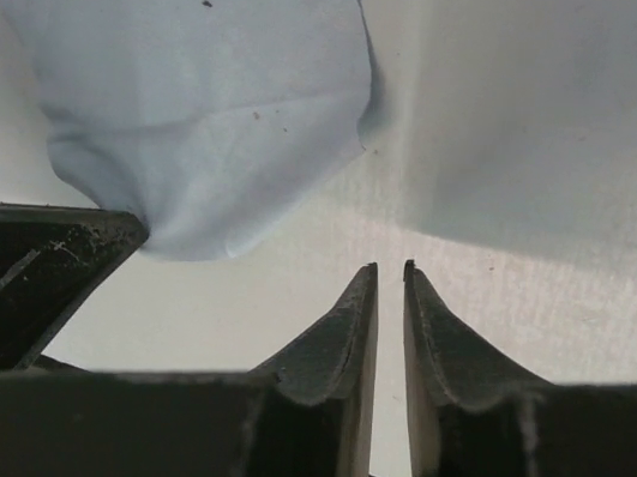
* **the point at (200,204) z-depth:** 201 millimetres
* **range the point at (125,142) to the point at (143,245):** 44 millimetres
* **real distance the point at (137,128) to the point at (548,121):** 144 millimetres
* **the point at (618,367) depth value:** 152 millimetres
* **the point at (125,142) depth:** 204 millimetres
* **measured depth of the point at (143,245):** 225 millimetres
